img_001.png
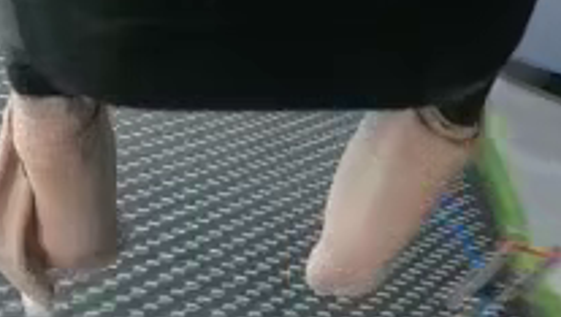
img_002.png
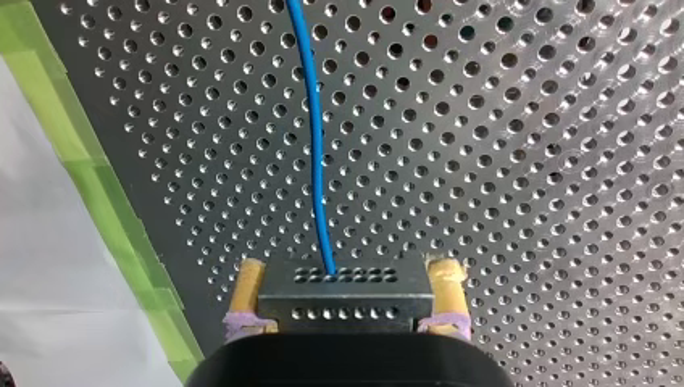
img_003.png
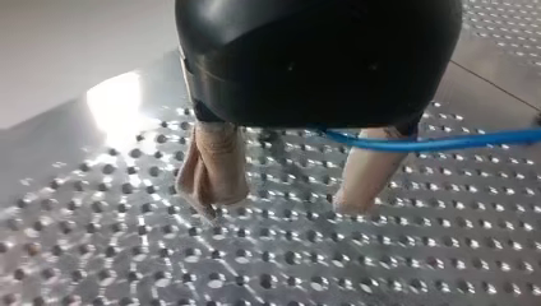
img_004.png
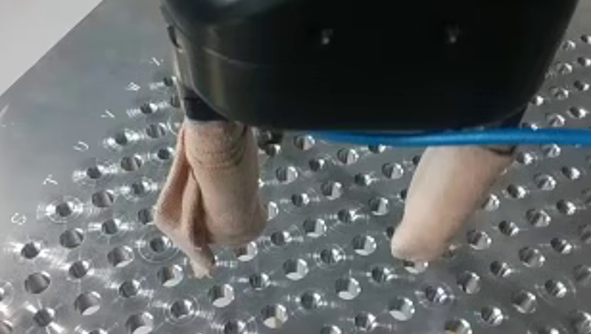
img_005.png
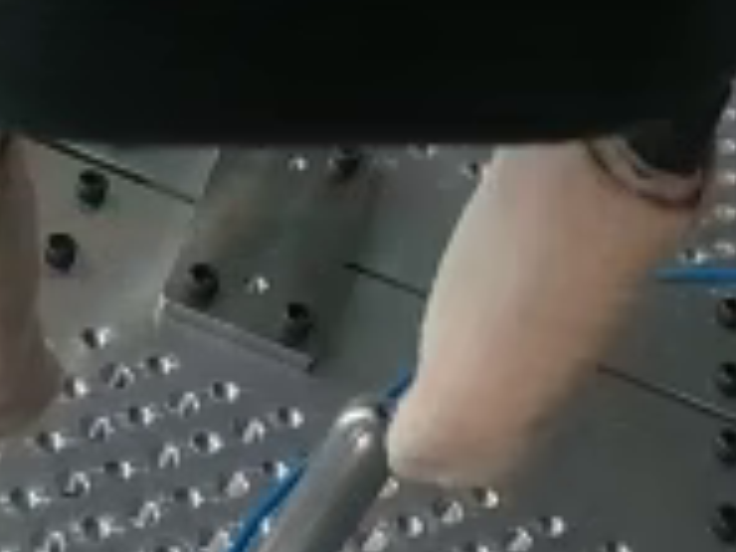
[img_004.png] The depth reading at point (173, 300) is 20.3 cm.
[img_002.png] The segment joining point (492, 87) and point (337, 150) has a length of 10.3 cm.
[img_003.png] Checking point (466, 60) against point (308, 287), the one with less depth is point (308, 287).
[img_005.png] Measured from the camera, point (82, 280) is 43.6 cm away.
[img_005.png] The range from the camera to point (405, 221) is 50.4 cm.
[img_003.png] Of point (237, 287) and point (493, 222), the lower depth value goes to point (237, 287).
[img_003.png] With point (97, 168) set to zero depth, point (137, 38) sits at 8.8 cm.
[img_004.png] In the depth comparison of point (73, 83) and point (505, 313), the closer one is point (505, 313).
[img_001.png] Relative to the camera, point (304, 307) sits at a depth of 61.3 cm.
